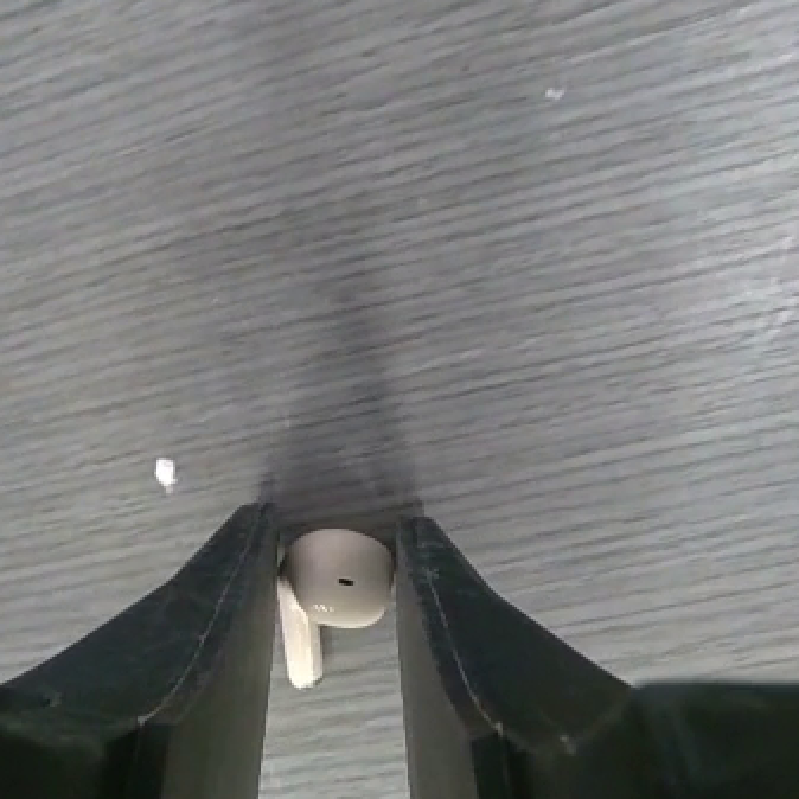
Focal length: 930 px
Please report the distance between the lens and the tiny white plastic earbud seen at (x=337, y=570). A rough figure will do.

About 0.15 metres

